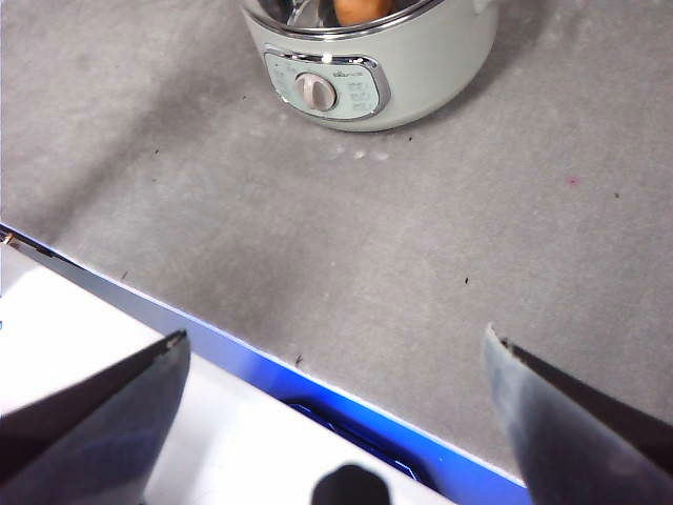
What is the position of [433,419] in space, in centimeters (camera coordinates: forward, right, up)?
(36.6, 6.8, -13.0)

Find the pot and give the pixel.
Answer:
(420, 62)

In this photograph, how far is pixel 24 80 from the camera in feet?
2.213

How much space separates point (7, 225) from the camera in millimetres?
560

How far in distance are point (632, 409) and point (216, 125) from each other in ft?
1.749

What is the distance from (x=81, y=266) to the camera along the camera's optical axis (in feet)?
1.672

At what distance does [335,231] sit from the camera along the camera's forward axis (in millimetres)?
457

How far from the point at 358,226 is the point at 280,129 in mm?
158

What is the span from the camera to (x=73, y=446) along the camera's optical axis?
80 millimetres

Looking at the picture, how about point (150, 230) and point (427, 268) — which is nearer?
point (427, 268)

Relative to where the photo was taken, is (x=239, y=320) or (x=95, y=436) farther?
(x=239, y=320)

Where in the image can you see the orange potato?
(363,9)

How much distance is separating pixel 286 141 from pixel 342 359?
0.818ft

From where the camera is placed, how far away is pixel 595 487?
0.088 meters

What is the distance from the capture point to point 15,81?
67.9 cm

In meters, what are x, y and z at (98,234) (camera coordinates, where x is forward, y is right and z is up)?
(0.523, -0.270, 0.019)

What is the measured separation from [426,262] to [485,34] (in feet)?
0.704

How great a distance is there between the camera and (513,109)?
467mm

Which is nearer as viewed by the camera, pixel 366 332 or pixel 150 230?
pixel 366 332
